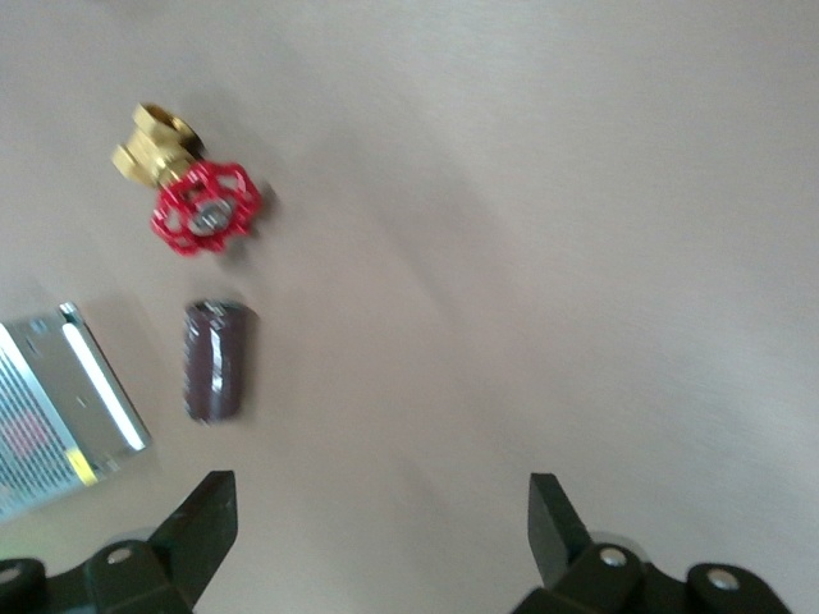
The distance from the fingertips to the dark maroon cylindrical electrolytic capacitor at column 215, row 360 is 0.139 meters.
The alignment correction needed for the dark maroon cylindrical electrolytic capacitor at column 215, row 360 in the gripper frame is 0.094 meters left and 0.029 meters up.
